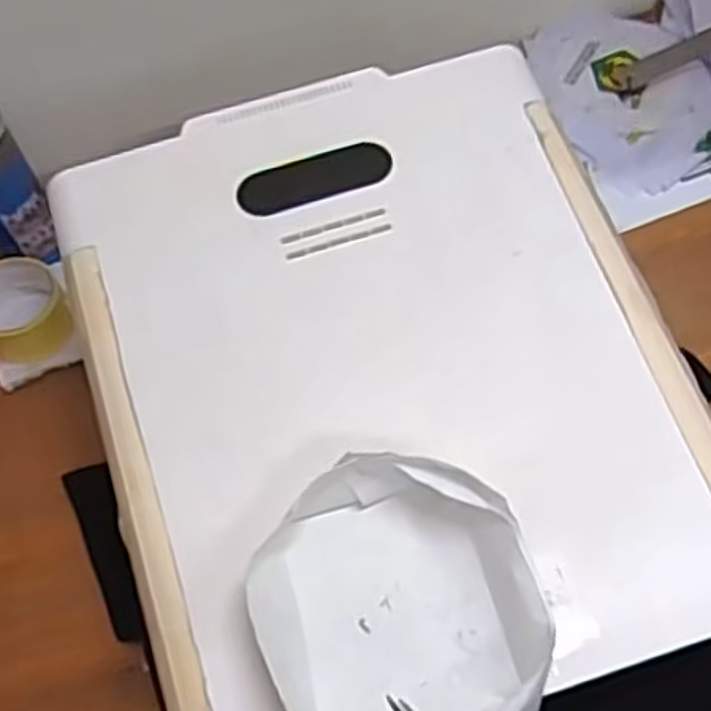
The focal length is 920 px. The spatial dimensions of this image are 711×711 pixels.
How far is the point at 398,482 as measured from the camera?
59.4cm

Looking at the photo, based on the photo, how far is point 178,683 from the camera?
558mm

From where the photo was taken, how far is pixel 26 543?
77.6 cm

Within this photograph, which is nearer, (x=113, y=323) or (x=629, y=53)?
(x=113, y=323)

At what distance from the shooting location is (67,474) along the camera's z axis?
2.622 ft

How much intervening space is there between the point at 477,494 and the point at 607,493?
0.100 metres

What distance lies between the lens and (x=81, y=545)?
0.774 metres

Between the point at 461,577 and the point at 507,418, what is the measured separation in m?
0.117

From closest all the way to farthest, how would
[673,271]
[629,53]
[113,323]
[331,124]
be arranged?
1. [113,323]
2. [331,124]
3. [673,271]
4. [629,53]

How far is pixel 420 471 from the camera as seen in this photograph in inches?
22.11

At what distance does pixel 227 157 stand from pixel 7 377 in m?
0.307

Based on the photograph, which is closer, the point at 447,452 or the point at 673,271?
the point at 447,452

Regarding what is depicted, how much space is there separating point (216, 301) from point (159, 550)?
191 mm

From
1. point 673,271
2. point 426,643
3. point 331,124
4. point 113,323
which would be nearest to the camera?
point 426,643

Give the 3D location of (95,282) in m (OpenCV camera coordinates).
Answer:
(-0.194, -0.053, 0.709)

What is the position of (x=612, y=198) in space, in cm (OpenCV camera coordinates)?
(25.2, -15.2, 92.2)

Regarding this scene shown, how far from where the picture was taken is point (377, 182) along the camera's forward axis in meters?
0.733

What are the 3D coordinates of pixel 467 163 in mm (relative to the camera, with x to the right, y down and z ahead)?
(86, -144, 725)

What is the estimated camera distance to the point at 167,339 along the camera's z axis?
67.6cm

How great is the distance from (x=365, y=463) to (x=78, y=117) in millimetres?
568

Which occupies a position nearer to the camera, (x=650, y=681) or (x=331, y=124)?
(x=650, y=681)

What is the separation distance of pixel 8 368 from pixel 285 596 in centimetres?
43.2

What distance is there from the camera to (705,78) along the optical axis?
968mm
